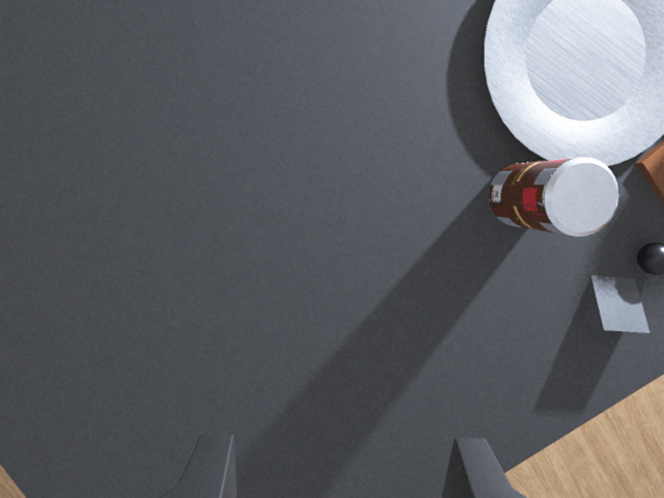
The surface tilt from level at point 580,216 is 0 deg.
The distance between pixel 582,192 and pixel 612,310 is 19 cm.
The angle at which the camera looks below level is 81 deg.
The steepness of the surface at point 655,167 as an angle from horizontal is 0 deg.
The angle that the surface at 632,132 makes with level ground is 12 deg.
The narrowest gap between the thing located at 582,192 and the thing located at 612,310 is 9 cm.
